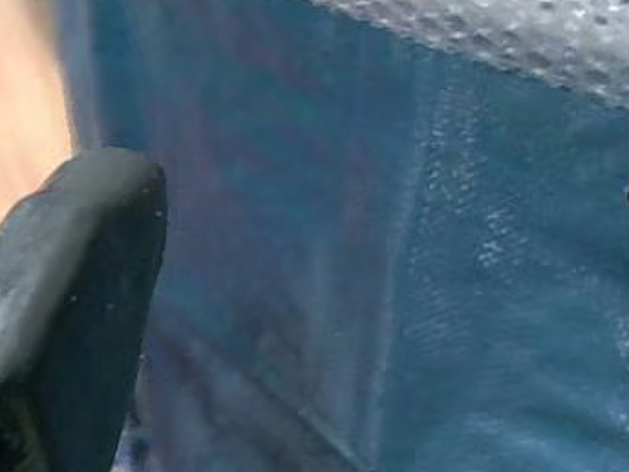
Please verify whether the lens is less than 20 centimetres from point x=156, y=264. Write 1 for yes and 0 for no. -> 1
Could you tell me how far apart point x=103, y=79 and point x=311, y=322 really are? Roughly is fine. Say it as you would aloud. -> Fourteen centimetres.
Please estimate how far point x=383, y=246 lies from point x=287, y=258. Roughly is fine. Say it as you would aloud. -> Five centimetres.
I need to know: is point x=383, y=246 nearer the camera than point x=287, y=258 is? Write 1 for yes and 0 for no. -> 1
